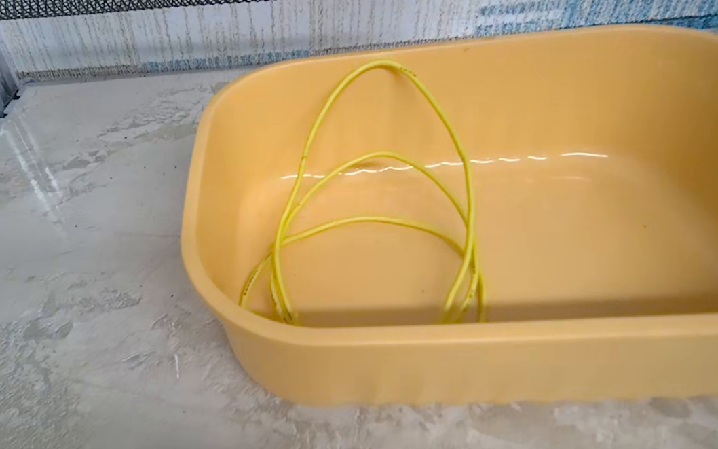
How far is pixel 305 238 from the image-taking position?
0.24 m

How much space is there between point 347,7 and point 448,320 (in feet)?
0.96

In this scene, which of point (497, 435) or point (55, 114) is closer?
point (497, 435)

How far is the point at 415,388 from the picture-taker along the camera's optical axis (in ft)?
0.54

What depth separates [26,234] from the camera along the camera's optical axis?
9.38 inches

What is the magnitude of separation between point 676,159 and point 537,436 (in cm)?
16.0

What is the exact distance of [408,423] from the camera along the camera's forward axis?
0.603 ft

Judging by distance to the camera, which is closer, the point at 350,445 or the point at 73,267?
the point at 350,445

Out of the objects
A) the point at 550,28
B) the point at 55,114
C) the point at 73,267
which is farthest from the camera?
the point at 550,28

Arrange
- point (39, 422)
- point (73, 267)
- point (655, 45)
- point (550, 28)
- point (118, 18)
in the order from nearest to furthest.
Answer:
1. point (39, 422)
2. point (73, 267)
3. point (655, 45)
4. point (118, 18)
5. point (550, 28)

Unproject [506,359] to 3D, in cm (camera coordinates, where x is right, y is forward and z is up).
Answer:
(4.2, 14.8, -3.8)

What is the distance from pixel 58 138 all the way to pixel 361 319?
0.27 m

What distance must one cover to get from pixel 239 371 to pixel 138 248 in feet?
0.32

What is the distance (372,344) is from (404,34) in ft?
1.16

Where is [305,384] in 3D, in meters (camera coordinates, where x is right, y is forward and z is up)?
(-0.019, 0.157, -0.053)

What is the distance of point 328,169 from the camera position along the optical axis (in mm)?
276

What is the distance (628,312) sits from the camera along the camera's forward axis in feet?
0.74

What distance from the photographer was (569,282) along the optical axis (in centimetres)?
23.7

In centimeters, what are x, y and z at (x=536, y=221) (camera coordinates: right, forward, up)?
(8.5, 26.3, -0.1)

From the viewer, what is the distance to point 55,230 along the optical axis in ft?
0.80

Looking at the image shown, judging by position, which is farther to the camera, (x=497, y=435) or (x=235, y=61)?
(x=235, y=61)

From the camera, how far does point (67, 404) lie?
170 millimetres

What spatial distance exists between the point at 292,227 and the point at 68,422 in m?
0.14
